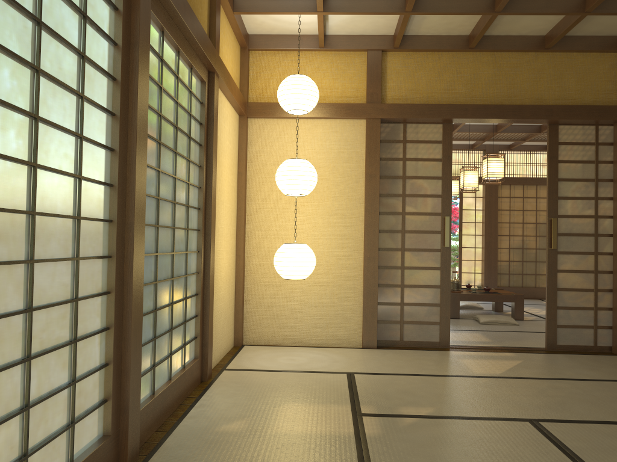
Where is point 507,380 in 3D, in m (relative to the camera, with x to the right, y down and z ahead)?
(1.48, 1.11, 3.98)

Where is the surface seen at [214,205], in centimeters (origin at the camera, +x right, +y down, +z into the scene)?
(-69, -19, 395)

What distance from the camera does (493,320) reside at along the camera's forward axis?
6.80m

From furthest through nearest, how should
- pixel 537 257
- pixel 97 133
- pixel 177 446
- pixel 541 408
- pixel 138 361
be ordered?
pixel 537 257 → pixel 541 408 → pixel 177 446 → pixel 138 361 → pixel 97 133

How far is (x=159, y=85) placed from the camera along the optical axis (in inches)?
112

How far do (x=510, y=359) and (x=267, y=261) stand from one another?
94.4 inches

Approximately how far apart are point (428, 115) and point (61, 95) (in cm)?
393

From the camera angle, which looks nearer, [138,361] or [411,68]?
[138,361]

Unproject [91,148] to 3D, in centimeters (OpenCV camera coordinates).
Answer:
(-84, -32, 206)

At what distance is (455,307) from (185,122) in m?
5.13

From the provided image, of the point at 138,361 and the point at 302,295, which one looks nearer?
the point at 138,361

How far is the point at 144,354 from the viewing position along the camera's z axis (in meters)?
2.71

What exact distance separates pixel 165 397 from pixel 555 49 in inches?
183

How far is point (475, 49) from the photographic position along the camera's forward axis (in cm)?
514

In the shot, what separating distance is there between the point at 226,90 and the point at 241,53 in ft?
3.44

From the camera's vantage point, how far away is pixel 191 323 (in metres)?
3.61

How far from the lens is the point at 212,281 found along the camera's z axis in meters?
3.93

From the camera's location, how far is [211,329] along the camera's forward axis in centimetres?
393

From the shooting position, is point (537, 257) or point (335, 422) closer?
point (335, 422)

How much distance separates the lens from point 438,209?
17.4 ft

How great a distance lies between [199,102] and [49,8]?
6.57ft

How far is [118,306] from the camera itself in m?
2.27

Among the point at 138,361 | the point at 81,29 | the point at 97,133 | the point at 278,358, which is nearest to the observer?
the point at 81,29
